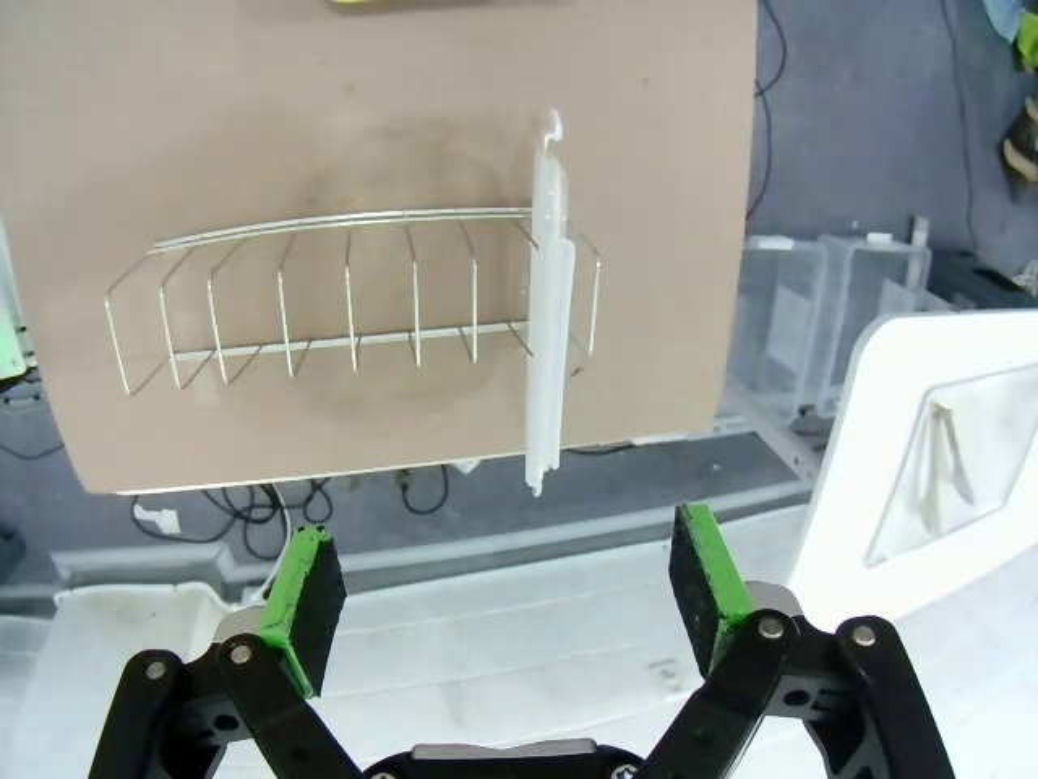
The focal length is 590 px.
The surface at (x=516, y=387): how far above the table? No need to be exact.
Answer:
~0 cm
